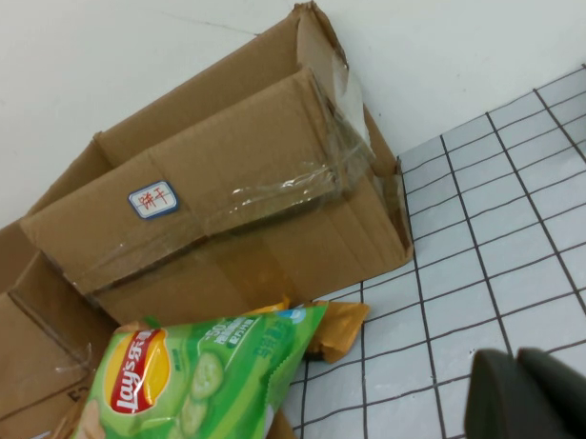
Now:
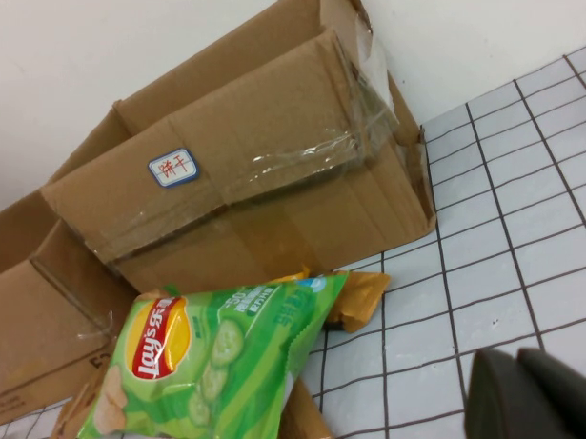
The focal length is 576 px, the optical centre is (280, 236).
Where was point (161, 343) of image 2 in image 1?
[140, 376]
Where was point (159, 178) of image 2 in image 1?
[139, 210]
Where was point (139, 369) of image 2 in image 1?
[118, 403]
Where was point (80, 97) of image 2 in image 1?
[61, 129]
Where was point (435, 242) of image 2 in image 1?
[413, 271]
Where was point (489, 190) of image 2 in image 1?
[464, 221]
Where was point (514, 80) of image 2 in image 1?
[486, 113]
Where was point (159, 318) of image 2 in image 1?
[138, 351]
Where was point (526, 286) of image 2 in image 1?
[501, 315]
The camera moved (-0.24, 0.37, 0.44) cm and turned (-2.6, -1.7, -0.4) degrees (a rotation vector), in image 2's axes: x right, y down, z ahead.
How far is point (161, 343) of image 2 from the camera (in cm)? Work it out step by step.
Match in image 1: (140, 376)
Lens distortion: small
With the camera's turn undone = (140, 376) rotated by (2.6, 1.7, 0.4) degrees = (158, 347)
Parallax in y = 347 - 343 = 4 px, too small to triangulate
Depth ≈ 39.9 cm
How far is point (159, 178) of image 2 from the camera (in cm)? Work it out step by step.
Match in image 1: (139, 210)
Lens distortion: small
With the camera's turn undone = (139, 210) rotated by (2.6, 1.7, 0.4) degrees = (157, 183)
Parallax in y = 183 - 178 = 5 px, too small to triangulate
Depth ≈ 43.8 cm
